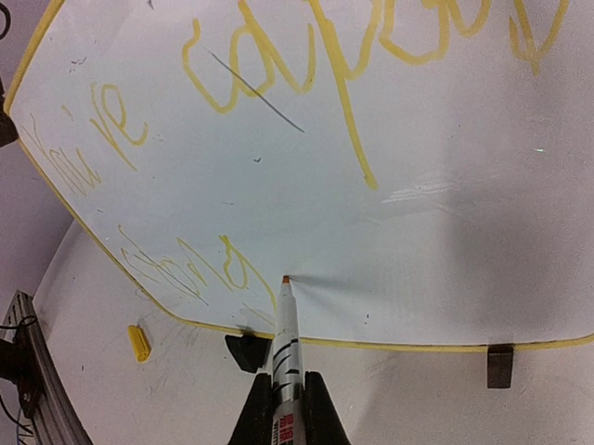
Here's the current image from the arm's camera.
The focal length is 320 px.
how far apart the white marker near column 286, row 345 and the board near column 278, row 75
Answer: 0.08 m
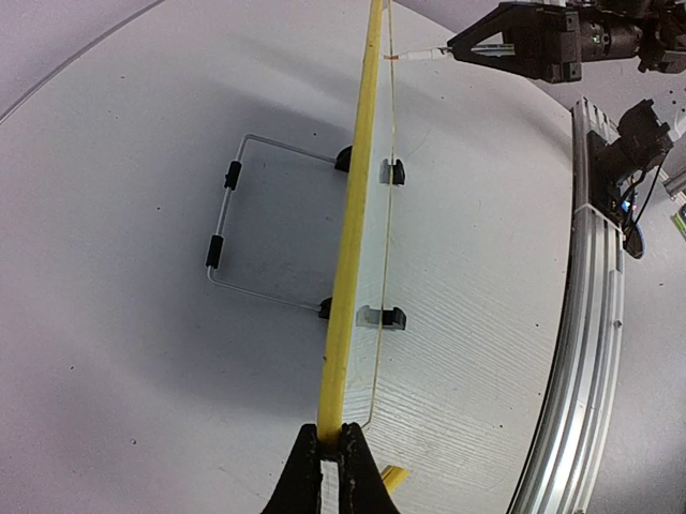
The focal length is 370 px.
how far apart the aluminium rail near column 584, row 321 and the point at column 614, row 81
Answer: 0.50 m
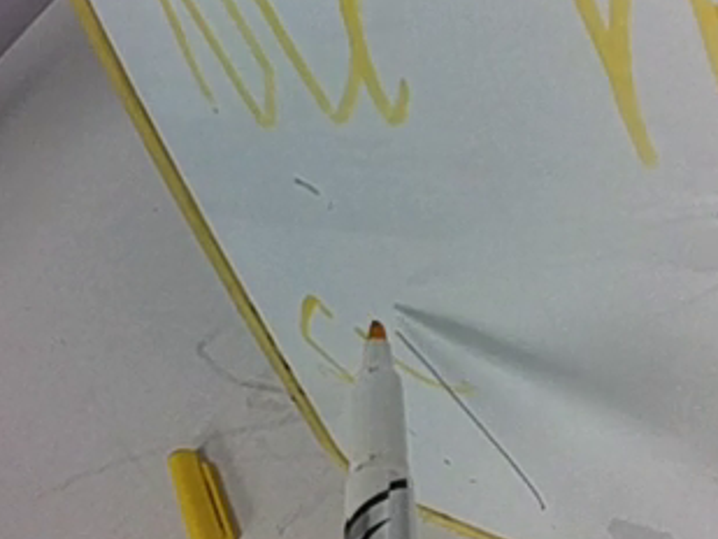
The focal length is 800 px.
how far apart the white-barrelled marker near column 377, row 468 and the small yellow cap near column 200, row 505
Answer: 0.17 m
